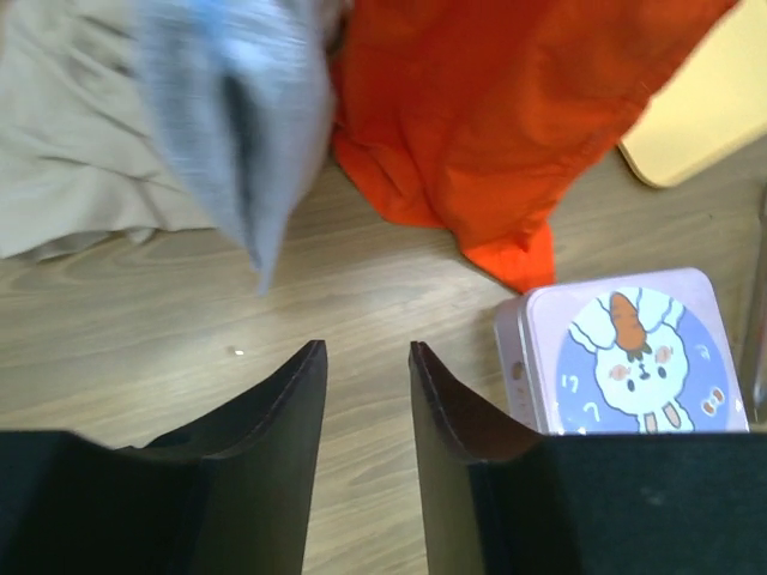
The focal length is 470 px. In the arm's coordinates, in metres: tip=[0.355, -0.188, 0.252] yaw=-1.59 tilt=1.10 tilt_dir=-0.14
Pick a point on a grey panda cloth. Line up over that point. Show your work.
Grey panda cloth: pixel (233, 71)
Spot straight below the gripper: (312, 376)
Gap right in the image ≈ -0.039 m
Gap up in the image ≈ 0.050 m
Image right, in the arm's axes = (cos(yaw), sin(yaw)) = (cos(-1.59), sin(-1.59)) = (-0.019, -1.000)
Image up, in the arm's axes = (-sin(yaw), cos(yaw)) = (1.000, -0.019)
Move = gap right * image right + gap up * image up = -0.039 * (-0.019, -1.000) + 0.050 * (1.000, -0.019) = (0.051, 0.038) m
Goal = tip + move = (0.355, -0.188) + (0.051, 0.038) = (0.406, -0.150) m
Distance to move = sqrt(0.051^2 + 0.038^2) = 0.064 m
Lined up already (within 0.02 m)? 0.064 >= 0.02, so no
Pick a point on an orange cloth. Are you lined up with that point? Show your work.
Orange cloth: pixel (477, 107)
Spot straight below the gripper: (312, 376)
Gap right in the image ≈ 0.077 m
Gap up in the image ≈ 0.147 m
Image right, in the arm's axes = (cos(yaw), sin(yaw)) = (cos(-1.59), sin(-1.59)) = (-0.019, -1.000)
Image up, in the arm's axes = (-sin(yaw), cos(yaw)) = (1.000, -0.019)
Move = gap right * image right + gap up * image up = 0.077 * (-0.019, -1.000) + 0.147 * (1.000, -0.019) = (0.146, -0.080) m
Goal = tip + move = (0.355, -0.188) + (0.146, -0.080) = (0.501, -0.268) m
Distance to move = sqrt(0.146^2 + (-0.080)^2) = 0.166 m
Lined up (within 0.02 m)? 0.166 >= 0.02, so no
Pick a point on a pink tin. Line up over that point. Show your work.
Pink tin: pixel (624, 353)
Spot straight below the gripper: (312, 376)
Gap right in the image ≈ 0.237 m
Gap up in the image ≈ 0.016 m
Image right, in the arm's axes = (cos(yaw), sin(yaw)) = (cos(-1.59), sin(-1.59)) = (-0.019, -1.000)
Image up, in the arm's axes = (-sin(yaw), cos(yaw)) = (1.000, -0.019)
Move = gap right * image right + gap up * image up = 0.237 * (-0.019, -1.000) + 0.016 * (1.000, -0.019) = (0.011, -0.237) m
Goal = tip + move = (0.355, -0.188) + (0.011, -0.237) = (0.366, -0.425) m
Distance to move = sqrt(0.011^2 + (-0.237)^2) = 0.237 m
Lined up already (within 0.02 m)? 0.237 >= 0.02, so no
